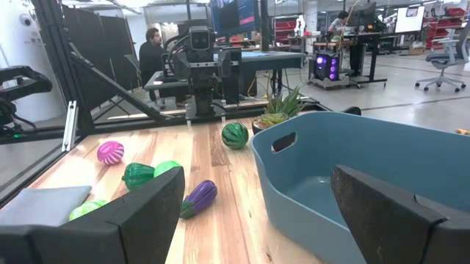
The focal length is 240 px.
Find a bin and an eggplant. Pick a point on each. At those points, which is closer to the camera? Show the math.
Bin: at (415, 157), depth ≈ 31.2 cm
Eggplant: at (200, 199), depth ≈ 35.5 cm
Depths: 31.2 < 35.5
Answer: bin
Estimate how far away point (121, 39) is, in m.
4.517
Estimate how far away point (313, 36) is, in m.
4.939
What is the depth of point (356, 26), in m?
4.278
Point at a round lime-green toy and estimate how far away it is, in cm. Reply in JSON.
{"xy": [87, 205], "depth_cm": 33.0}
